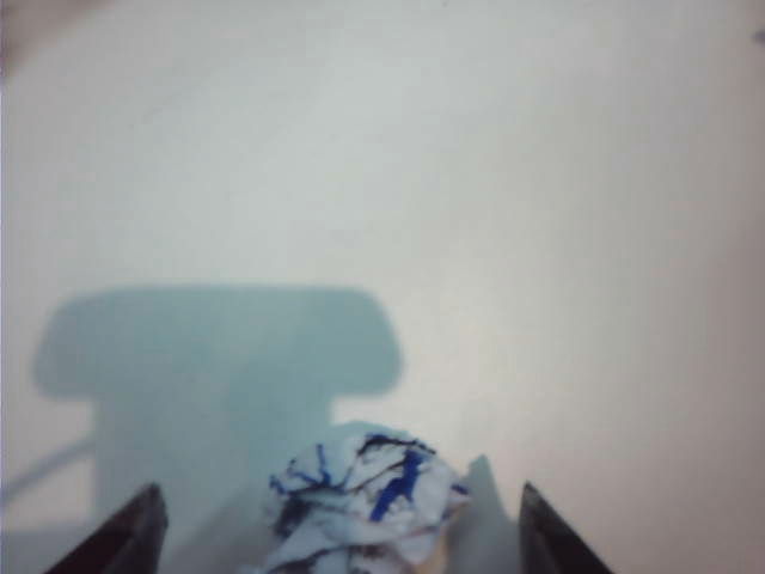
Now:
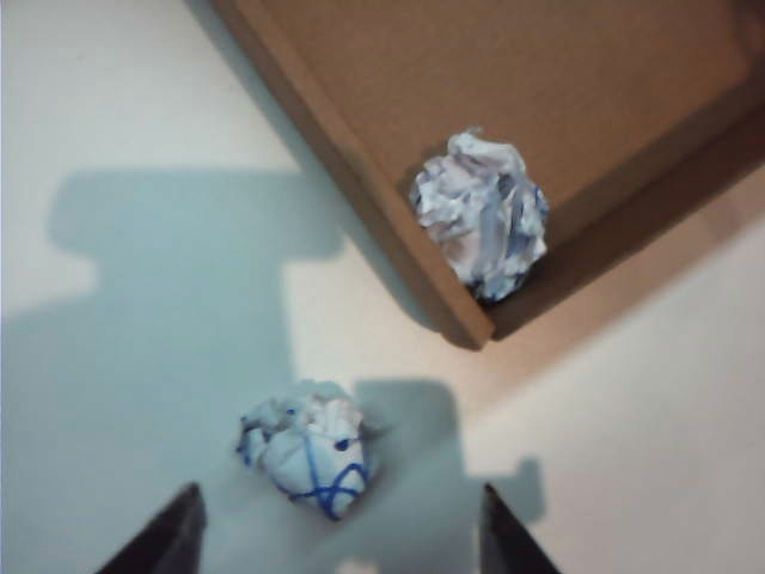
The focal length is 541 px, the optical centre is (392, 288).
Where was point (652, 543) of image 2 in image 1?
[357, 120]
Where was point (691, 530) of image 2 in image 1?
[405, 102]
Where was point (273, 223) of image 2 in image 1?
out of view
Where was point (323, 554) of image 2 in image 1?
out of view
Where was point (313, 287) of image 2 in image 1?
out of view
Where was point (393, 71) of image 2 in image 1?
out of view
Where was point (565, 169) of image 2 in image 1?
out of view
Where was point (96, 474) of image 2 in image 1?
out of view
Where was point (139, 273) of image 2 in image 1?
out of view
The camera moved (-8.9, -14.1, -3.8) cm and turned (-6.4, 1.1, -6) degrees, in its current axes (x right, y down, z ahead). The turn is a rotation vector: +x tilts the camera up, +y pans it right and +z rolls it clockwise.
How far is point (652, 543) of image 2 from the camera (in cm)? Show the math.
Match in image 1: (357, 120)
Lens distortion: small
Corrected for the turn = (357, 120) rotated by (6.4, -1.1, 6) degrees = (367, 47)
Shift in y = 47 - 543 = -496 px
Pixels from centre = 47 - 288 = -241 px
Depth = (focal length · move down - pixels from centre · move ahead) / shift = (541 · (-14.1) - (-241) · (-3.8)) / (-496) = (-7628.1 - 915.8) / (-496) = -8543.9 / (-496) = 17.2 cm
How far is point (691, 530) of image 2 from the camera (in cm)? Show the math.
Match in image 1: (405, 102)
Lens distortion: small
Corrected for the turn = (405, 102) rotated by (6.4, -1.1, 6) degrees = (418, 34)
Shift in y = 34 - 530 = -496 px
Pixels from centre = 34 - 288 = -254 px
Depth = (focal length · move down - pixels from centre · move ahead) / shift = (541 · (-14.1) - (-254) · (-3.8)) / (-496) = (-7628.1 - 965.2) / (-496) = -8593.3 / (-496) = 17.3 cm
